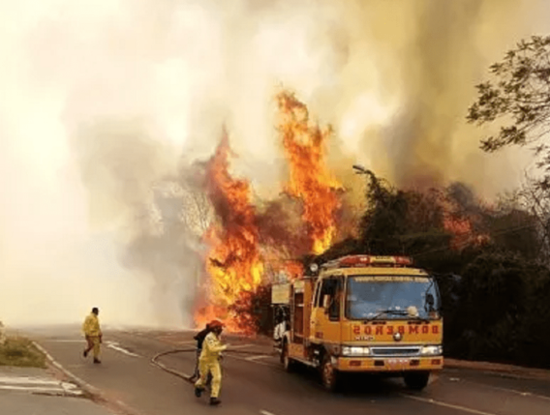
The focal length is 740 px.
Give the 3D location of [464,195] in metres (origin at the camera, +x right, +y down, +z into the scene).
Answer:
(12.21, -0.75, 47.56)

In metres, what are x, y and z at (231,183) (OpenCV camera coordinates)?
(-2.97, -1.67, 50.95)

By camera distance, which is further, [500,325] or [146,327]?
[146,327]

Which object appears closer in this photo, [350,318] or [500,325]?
[350,318]

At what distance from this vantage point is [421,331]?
14652mm

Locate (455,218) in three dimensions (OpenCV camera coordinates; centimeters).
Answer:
(1050, 62, 4288)

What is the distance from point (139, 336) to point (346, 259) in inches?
969

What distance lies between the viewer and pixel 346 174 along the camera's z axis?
48192mm

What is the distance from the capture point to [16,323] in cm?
6783

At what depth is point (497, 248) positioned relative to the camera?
96.6 feet

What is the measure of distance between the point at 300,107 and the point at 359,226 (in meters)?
13.1

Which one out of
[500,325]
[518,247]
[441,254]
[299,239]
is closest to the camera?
[500,325]

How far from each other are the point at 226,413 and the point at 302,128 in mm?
34281

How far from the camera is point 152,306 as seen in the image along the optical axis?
7195 cm

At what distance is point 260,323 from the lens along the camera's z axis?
43514mm

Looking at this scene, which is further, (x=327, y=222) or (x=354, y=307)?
(x=327, y=222)

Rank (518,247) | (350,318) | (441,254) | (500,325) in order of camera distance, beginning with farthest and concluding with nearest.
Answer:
(518,247) → (441,254) → (500,325) → (350,318)

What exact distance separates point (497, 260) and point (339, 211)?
18259mm

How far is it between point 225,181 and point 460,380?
34577 millimetres

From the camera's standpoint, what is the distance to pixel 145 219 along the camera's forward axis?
220 ft

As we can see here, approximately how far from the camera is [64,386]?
47.9ft

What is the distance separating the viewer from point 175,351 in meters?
27.0

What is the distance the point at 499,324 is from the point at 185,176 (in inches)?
1543
